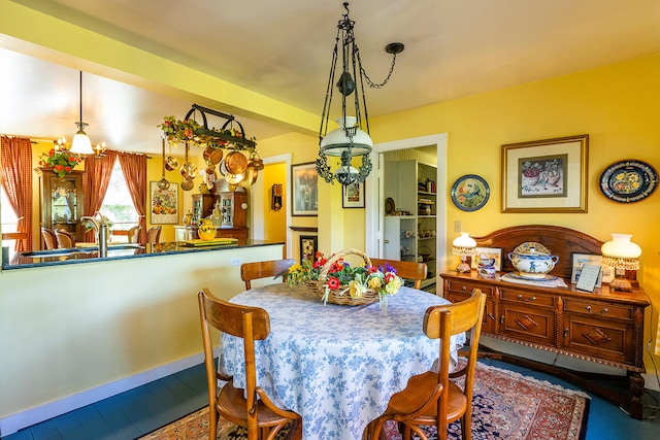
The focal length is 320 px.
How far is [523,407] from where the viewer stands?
7.00 feet

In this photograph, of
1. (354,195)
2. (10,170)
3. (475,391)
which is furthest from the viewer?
(10,170)

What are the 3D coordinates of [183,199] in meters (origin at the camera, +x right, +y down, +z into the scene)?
(-3.40, -0.48, 7.52)

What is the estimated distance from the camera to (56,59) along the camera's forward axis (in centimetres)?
197

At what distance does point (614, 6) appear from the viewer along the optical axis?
1.79 meters

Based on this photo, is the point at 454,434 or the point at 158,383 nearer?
the point at 454,434

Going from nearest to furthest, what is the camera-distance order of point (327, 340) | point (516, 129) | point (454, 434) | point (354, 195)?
point (327, 340) → point (454, 434) → point (516, 129) → point (354, 195)

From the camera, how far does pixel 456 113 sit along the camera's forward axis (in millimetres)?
3266

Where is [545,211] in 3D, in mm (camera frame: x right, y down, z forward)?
(1850, -71, 2795)

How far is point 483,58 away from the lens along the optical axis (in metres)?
2.40

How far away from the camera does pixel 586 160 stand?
261 centimetres

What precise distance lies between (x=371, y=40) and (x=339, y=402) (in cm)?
211

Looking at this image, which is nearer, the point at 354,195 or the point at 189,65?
the point at 189,65

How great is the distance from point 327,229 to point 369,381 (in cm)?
291

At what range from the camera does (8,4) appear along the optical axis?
1.73m

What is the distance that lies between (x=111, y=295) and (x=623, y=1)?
3571mm

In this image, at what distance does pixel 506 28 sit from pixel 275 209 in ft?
15.0

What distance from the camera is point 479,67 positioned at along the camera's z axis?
2561 mm

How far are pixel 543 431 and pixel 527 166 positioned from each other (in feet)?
6.66

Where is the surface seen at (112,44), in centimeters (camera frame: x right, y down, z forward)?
(-141, -114, 211)

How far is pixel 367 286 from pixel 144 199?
22.0 ft

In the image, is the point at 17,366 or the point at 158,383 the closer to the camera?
the point at 17,366

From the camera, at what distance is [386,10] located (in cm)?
183
